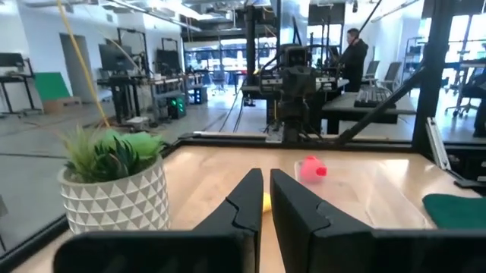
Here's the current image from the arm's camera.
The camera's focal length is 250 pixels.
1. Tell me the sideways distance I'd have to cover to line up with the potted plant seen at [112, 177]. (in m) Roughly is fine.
0.17 metres to the left.
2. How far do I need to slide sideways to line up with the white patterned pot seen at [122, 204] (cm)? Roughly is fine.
16 centimetres to the left.
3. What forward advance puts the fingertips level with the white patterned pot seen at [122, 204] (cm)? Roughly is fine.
15 centimetres.
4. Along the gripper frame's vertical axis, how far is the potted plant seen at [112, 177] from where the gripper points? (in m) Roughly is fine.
0.09 metres down.
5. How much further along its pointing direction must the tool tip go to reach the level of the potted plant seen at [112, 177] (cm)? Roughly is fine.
17 centimetres.
